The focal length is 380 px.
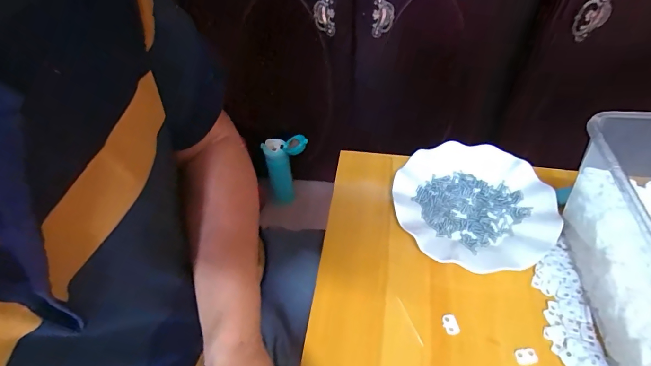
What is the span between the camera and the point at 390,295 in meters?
0.401

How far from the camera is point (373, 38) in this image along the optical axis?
76.2 cm

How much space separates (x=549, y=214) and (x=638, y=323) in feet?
0.461

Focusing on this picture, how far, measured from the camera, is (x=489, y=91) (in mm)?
821

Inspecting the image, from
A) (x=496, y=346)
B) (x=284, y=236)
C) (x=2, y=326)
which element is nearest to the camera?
(x=2, y=326)

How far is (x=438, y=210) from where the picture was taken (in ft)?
1.488

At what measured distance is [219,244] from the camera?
1.128ft

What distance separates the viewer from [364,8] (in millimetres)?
712

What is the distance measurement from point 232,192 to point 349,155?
201 mm

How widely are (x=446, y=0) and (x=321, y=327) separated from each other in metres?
0.601

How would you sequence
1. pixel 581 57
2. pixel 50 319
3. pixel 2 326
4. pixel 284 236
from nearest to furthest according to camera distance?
pixel 2 326 → pixel 50 319 → pixel 284 236 → pixel 581 57

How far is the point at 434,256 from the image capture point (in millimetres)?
402

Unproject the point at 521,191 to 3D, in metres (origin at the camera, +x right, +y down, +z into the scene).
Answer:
(0.238, 0.011, 0.460)

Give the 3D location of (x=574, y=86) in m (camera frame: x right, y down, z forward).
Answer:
(0.534, -0.207, 0.813)

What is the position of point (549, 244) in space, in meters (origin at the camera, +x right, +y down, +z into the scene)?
(0.240, 0.066, 0.406)

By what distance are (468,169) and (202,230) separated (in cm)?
33.5

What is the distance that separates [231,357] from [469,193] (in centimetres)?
33.6

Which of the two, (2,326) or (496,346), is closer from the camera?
(2,326)

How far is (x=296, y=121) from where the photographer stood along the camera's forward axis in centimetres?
102.0

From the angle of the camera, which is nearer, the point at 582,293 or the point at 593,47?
the point at 582,293

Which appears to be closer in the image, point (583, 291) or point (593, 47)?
point (583, 291)

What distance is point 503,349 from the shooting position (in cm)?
35.6
